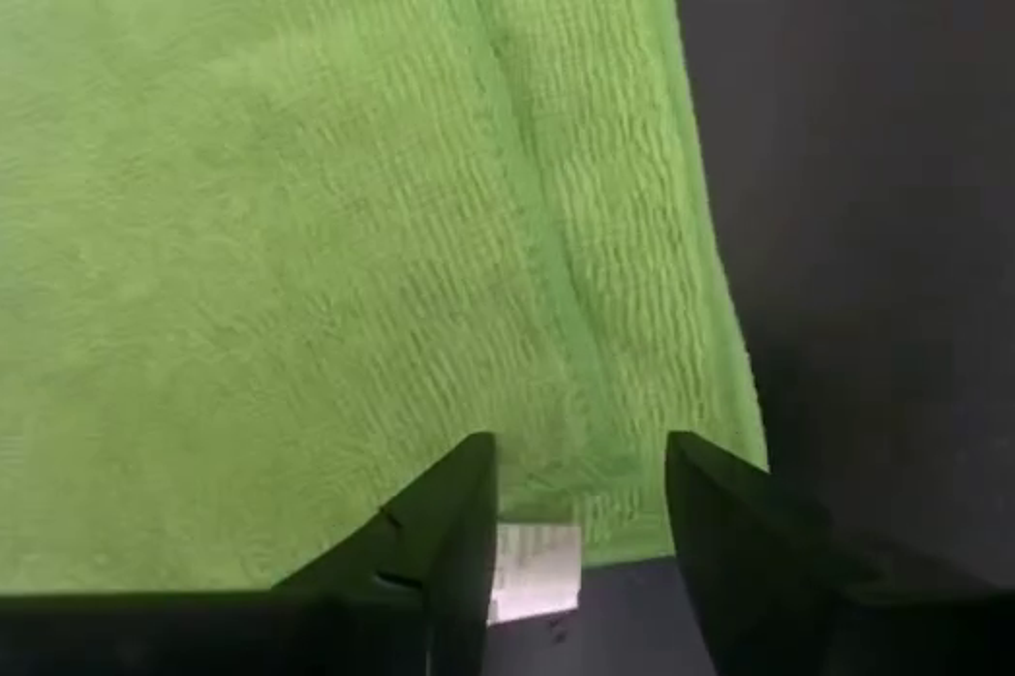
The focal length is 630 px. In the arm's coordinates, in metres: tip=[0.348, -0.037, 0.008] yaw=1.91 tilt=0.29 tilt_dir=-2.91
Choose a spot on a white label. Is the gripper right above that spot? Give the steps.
White label: at (533, 564)
Going straight down, the gripper lands at: (572, 446)
Gap right in the image ≈ -0.007 m
Gap up in the image ≈ -0.023 m
Image right, in the arm's axes = (cos(yaw), sin(yaw)) = (cos(1.91), sin(1.91)) = (-0.333, 0.943)
Image up, in the arm's axes = (-sin(yaw), cos(yaw)) = (-0.943, -0.333)
Move = gap right · image right + gap up · image up = -0.007 · (-0.333, 0.943) + (-0.023) · (-0.943, -0.333) = (0.024, 0.001) m
New position = tip + move = (0.348, -0.037) + (0.024, 0.001) = (0.372, -0.036) m
Length of the move = √(0.024² + 0.001²) = 0.024 m
Lined up (within 0.02 m)? 0.024 ≥ 0.02, so no
